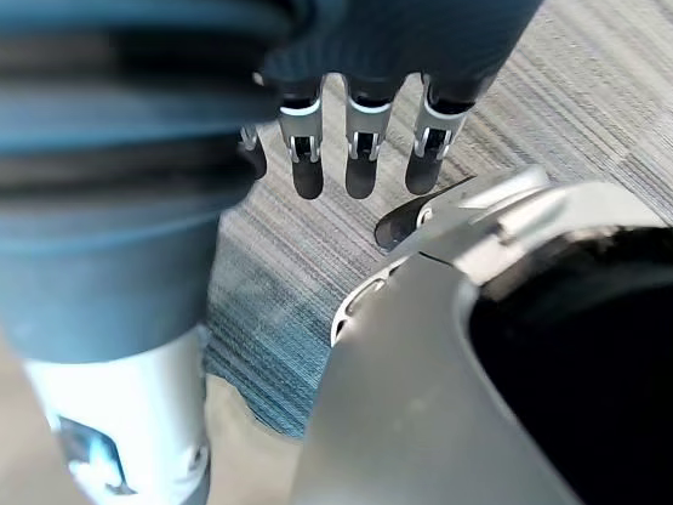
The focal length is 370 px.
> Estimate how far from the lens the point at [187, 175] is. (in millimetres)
56 mm.
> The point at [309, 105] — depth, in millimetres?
135 mm.
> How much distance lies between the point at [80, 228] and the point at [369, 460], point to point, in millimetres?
82 mm.
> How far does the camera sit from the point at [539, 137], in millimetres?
553 mm.
